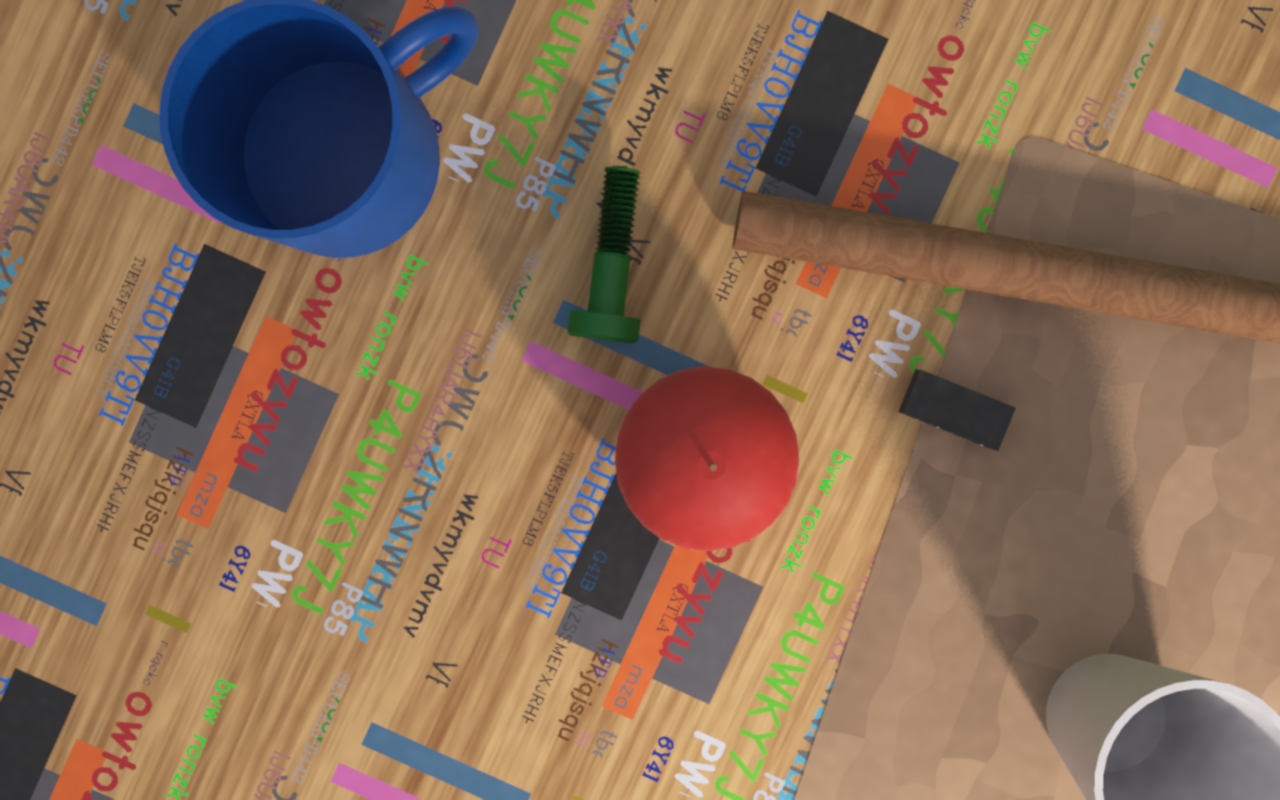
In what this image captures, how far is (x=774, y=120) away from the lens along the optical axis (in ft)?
1.868

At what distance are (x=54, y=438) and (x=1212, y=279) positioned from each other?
0.499 meters

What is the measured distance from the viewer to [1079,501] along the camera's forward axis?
1.889 feet

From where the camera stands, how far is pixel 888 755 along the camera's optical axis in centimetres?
57.9

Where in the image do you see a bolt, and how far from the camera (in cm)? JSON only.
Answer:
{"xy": [611, 264], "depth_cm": 54.8}

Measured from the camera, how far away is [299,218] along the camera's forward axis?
1.854ft

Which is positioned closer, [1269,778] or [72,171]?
[1269,778]

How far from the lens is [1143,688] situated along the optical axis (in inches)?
19.46

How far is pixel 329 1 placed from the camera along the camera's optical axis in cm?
56.6

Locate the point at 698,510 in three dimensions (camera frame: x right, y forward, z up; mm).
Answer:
(23, 509, -43)

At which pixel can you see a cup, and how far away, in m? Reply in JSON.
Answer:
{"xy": [1163, 735], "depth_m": 0.575}

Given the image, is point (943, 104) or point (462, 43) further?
point (943, 104)

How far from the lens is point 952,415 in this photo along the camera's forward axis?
1.848ft

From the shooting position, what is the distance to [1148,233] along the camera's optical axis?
1.876 feet

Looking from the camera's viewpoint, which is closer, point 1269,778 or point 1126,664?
point 1269,778

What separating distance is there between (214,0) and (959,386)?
360mm

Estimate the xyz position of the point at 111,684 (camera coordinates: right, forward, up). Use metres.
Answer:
(-0.232, 0.576, -0.125)

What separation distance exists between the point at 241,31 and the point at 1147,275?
1.229ft

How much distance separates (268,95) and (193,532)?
192 millimetres
